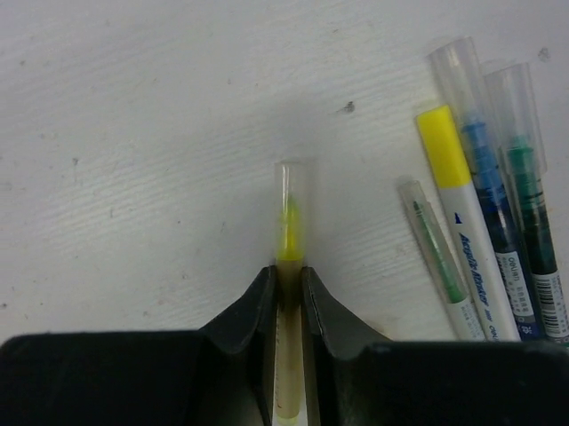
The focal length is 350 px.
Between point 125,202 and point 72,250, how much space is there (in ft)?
0.111

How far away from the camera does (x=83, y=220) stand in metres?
0.149

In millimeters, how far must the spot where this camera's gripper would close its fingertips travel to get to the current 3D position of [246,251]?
18

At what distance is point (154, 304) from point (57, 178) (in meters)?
0.068

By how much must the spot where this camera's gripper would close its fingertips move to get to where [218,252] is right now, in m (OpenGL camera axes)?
(-0.030, 0.003, -0.001)

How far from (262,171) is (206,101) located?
35 millimetres

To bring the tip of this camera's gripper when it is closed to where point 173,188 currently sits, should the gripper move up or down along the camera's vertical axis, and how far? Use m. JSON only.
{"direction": "up", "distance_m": 0.030}

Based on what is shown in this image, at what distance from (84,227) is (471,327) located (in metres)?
0.172

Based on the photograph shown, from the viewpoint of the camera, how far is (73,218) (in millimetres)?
149

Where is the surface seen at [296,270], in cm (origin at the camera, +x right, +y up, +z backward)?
(0.2, -2.1, -14.6)

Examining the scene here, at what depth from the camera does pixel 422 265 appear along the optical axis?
5.89 inches

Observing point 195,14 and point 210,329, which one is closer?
point 210,329

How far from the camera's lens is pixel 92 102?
0.456 feet

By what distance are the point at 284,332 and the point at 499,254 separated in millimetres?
94

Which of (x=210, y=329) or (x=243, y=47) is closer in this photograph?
(x=210, y=329)

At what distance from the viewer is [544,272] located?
14.1 cm

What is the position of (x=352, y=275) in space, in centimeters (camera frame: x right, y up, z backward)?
(2.6, -2.5, -15.1)

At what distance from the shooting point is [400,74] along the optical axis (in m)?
0.134

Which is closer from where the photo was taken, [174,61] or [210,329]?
[210,329]

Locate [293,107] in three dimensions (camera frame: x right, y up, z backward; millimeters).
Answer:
(1, 44, -138)

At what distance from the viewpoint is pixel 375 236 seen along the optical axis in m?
0.147

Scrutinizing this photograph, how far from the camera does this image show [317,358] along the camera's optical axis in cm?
6.9

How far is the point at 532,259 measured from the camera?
0.142 meters

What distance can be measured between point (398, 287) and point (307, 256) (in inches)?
1.66

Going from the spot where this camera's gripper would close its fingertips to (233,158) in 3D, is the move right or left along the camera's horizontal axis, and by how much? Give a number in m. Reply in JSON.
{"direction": "left", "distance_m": 0.022}
